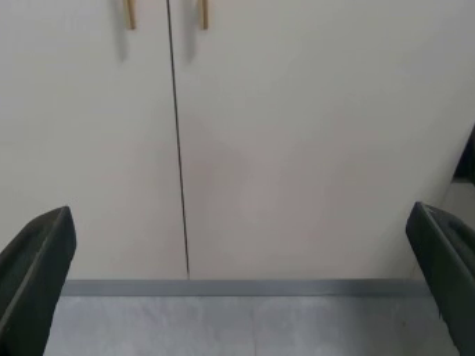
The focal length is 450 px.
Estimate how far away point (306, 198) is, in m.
0.711
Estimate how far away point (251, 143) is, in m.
0.637
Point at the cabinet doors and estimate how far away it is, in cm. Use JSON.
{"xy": [183, 125], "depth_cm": 61.4}
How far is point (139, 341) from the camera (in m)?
0.906
